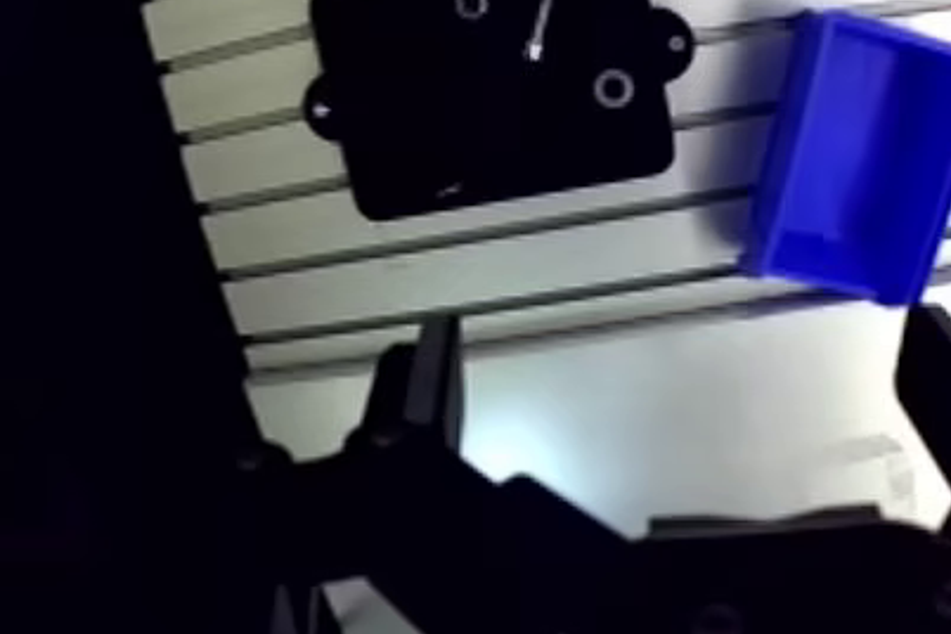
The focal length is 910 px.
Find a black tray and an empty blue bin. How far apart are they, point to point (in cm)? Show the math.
Black tray: at (434, 152), depth ≈ 55.3 cm
Empty blue bin: at (867, 152), depth ≈ 53.8 cm
Gap in the image plane ≈ 26.9 cm
Depth gap = 55.3 − 53.8 = 1.5 cm
Straight-line distance = √(gap in the image plane² + depth gap²) = √(26.9² + 1.5²) = 26.9 cm
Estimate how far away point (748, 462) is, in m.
0.604
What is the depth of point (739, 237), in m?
0.565
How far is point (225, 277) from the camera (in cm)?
61.1
